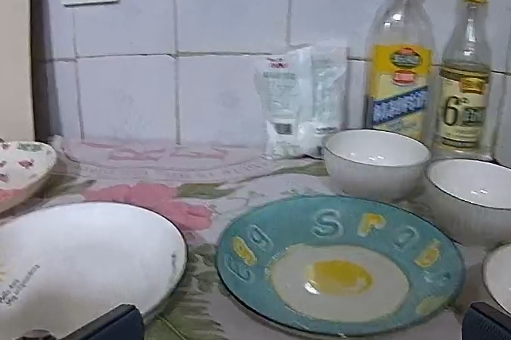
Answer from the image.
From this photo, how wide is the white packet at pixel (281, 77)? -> About 6.3 centimeters
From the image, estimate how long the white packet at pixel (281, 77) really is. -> About 13.3 centimeters
